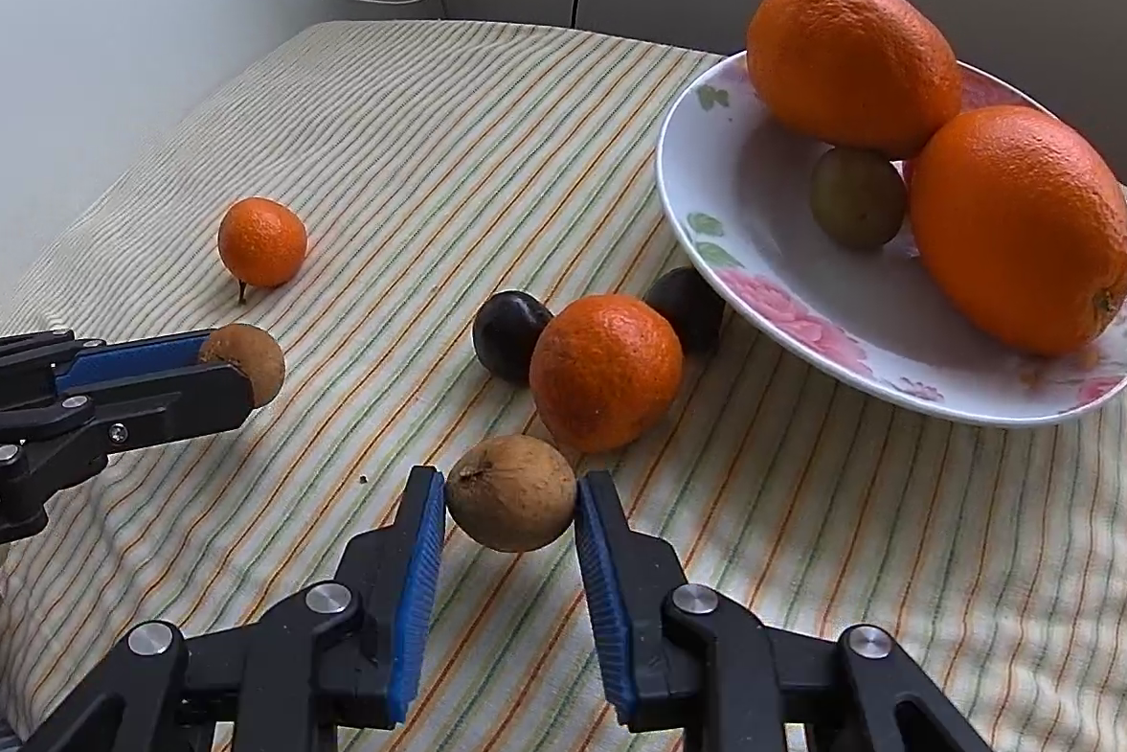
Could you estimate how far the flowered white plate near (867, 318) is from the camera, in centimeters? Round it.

14

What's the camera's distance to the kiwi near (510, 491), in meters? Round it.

0.11

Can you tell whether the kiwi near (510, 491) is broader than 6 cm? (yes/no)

no

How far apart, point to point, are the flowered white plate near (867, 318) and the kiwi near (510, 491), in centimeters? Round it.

11

